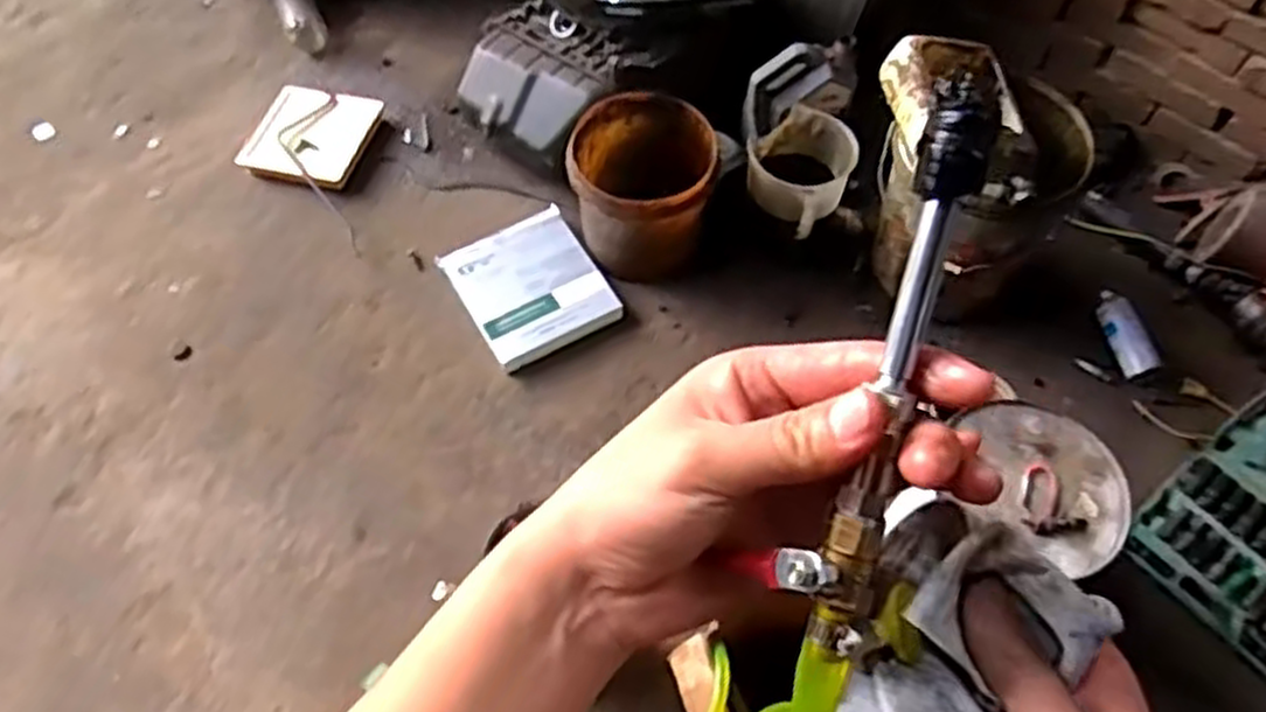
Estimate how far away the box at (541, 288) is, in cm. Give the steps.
Edge pixels: (471, 318), (591, 258)
Real size ≈ 25.5 cm
Size in pixels = √((591 − 471)² + (318 − 258)²) = 134 px
Focal length ≈ 920 px
Depth = focal length × real size ÷ size in pixels = 920 × 25.5 ÷ 134 = 175.1 cm
